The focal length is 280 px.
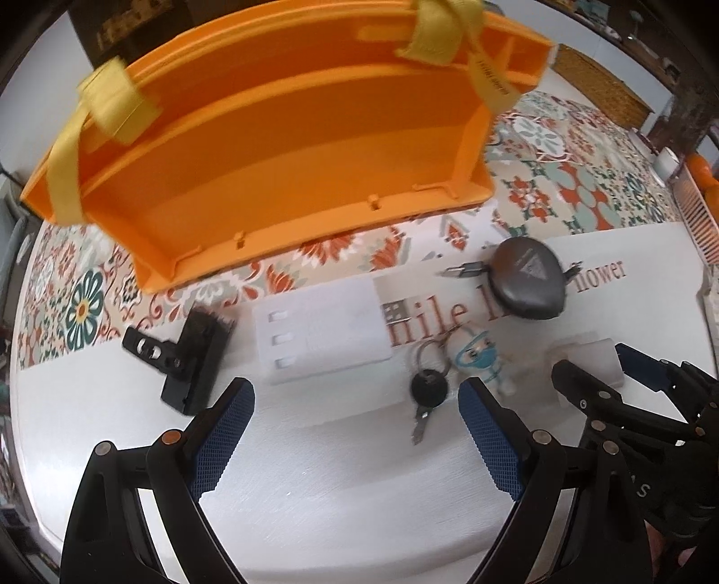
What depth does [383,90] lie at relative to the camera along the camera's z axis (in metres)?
0.098

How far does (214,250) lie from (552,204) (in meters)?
0.288

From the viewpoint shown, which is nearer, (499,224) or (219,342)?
(219,342)

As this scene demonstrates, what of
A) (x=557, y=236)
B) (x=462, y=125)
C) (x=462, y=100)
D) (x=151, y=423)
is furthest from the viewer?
(x=557, y=236)

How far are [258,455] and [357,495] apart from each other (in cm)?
6.3

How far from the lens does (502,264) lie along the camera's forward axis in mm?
153

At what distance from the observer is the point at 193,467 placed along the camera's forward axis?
60mm

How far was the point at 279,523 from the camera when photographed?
0.127m

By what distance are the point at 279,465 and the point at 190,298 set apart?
0.438ft

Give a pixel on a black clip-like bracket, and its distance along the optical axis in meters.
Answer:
(189, 360), 0.139 meters

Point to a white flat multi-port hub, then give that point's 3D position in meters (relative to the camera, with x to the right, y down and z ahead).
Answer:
(321, 333), at (-0.019, 0.015, 0.151)

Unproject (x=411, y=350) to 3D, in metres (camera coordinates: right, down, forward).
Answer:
(0.033, 0.027, 0.161)

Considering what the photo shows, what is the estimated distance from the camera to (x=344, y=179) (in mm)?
155

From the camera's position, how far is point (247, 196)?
14.4cm

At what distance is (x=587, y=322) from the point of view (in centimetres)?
15.9

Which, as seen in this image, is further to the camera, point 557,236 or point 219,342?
point 557,236

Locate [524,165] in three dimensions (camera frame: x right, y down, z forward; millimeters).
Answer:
(169, -141, 214)

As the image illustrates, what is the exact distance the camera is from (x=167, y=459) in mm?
56

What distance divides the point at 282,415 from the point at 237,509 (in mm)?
77
